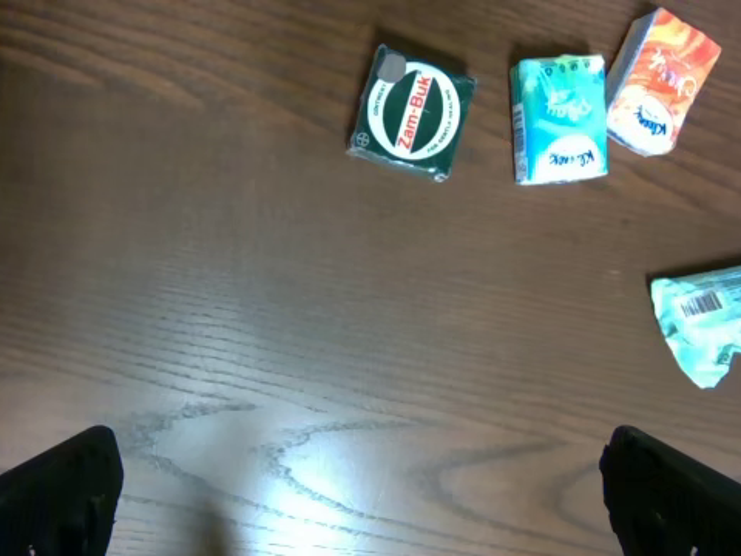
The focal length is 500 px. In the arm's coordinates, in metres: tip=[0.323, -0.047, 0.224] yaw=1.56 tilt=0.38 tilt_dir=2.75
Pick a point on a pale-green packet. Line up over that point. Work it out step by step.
Pale-green packet: at (732, 311)
Spot straight below the gripper: (302, 292)
Gap right in the picture ≈ 0.300 m
Gap up in the picture ≈ -0.014 m
Picture right, in the arm's axes = (cos(yaw), sin(yaw)) = (cos(1.56), sin(1.56)) = (0.011, 1.000)
Picture up, in the arm's axes = (-sin(yaw), cos(yaw)) = (-1.000, 0.011)
Move = gap right × picture right + gap up × picture up = 0.300 × (0.011, 1.000) + (-0.014) × (-1.000, 0.011) = (0.017, 0.300) m
New position = tip + move = (0.323, -0.047) + (0.017, 0.300) = (0.340, 0.253) m
Length of the move = √(0.017² + 0.300²) = 0.300 m
Lined up before moving (within 0.02 m)? 0.300 ≥ 0.02, so no
